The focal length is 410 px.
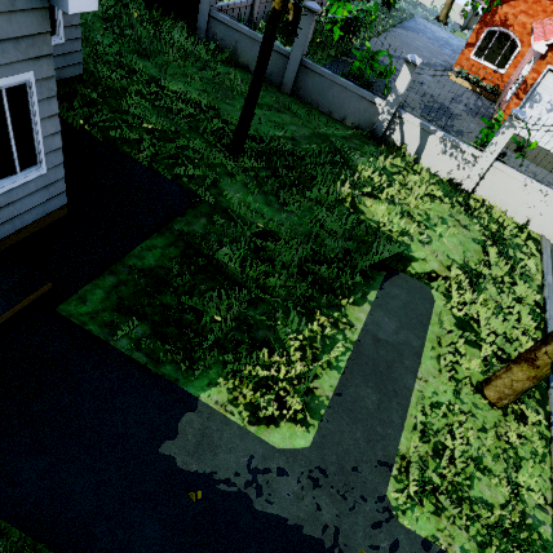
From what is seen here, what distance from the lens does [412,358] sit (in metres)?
7.45

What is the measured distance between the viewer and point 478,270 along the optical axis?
34.3 feet

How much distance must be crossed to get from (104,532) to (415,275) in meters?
7.84

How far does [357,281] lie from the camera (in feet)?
27.7

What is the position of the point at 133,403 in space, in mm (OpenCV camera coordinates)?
(-1842, 1658, 5210)

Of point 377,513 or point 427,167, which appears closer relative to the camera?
point 377,513

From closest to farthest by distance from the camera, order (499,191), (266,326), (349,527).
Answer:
1. (349,527)
2. (266,326)
3. (499,191)

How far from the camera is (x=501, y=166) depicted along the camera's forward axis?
42.0 feet

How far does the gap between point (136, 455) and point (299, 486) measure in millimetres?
2109

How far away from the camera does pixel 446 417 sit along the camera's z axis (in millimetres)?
6696

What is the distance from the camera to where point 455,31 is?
34284 mm

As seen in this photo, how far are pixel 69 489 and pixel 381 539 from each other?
12.6 feet

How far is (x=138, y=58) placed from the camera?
1229 cm

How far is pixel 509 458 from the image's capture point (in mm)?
6584

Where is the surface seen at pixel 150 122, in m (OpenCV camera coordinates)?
(-2.89, -3.48, 10.10)

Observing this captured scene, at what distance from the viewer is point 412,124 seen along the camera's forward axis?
13.3m

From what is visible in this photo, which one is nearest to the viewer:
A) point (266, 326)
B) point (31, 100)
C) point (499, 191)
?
point (31, 100)

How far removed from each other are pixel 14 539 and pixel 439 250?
9797mm

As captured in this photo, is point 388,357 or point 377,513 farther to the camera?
point 388,357

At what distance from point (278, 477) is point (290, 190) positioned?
662 centimetres

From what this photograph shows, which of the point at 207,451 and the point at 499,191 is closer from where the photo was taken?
the point at 207,451

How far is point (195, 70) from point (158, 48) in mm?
1378

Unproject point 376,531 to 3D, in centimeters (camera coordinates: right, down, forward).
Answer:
(131, 333, 499)
